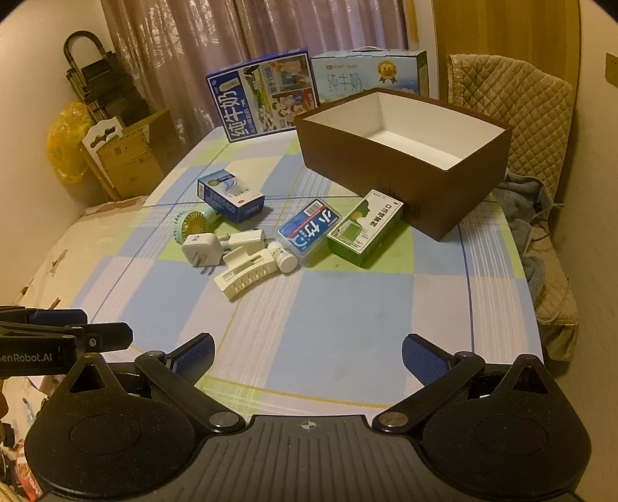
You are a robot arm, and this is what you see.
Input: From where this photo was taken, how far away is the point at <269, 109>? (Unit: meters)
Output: 0.699
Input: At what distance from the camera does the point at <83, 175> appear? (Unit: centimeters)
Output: 124.2
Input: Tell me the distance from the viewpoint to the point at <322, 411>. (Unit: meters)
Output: 0.265
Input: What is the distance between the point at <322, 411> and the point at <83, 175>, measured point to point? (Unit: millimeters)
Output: 1783
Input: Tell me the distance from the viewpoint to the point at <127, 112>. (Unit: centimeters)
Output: 154.5
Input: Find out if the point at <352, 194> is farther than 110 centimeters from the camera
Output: nope
